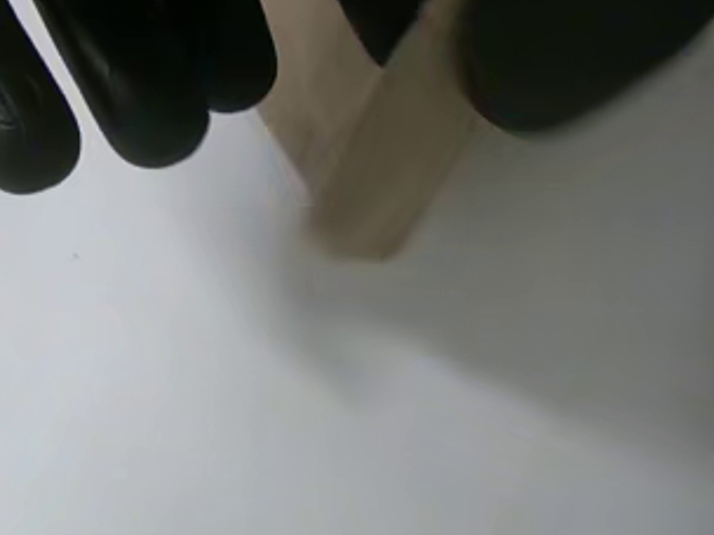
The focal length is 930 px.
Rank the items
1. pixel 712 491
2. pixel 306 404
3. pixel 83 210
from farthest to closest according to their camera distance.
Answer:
1. pixel 83 210
2. pixel 306 404
3. pixel 712 491

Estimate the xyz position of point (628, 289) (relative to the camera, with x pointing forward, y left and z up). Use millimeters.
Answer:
(151, -43, -3)

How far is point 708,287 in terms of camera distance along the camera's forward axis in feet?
0.470

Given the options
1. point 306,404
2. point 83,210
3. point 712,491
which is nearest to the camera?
point 712,491

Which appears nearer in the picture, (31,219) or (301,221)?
(301,221)

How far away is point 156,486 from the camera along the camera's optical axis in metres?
0.212

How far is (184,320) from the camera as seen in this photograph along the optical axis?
0.729ft

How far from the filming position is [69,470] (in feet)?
0.776

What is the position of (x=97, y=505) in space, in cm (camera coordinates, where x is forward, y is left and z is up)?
(22.4, 6.3, -5.8)

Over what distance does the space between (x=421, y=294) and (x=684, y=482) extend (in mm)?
58

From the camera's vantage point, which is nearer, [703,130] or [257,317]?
[703,130]

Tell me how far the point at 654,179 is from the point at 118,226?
152mm

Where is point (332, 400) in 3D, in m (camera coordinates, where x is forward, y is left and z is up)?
(0.185, 0.005, -0.026)

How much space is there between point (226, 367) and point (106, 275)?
6.3cm

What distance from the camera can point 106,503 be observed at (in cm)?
22.2

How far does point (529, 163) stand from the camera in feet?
0.556

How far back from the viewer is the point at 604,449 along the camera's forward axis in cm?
14.7

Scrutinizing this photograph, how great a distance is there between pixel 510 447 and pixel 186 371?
8.8 cm

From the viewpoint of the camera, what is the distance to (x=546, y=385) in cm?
15.6

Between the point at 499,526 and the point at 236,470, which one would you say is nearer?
the point at 499,526

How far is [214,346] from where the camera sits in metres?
0.212

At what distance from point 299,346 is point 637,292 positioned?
2.85 inches

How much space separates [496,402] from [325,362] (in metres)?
0.041
